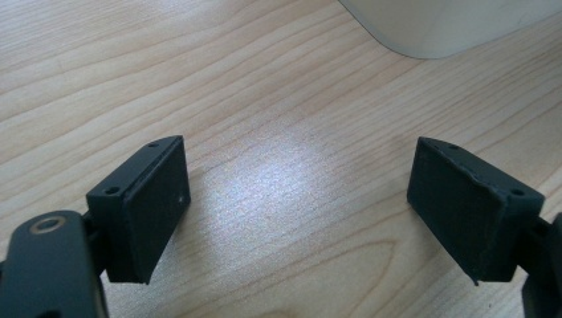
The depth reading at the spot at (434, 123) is five inches.
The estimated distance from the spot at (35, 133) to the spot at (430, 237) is seven inches.
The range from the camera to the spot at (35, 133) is five inches.
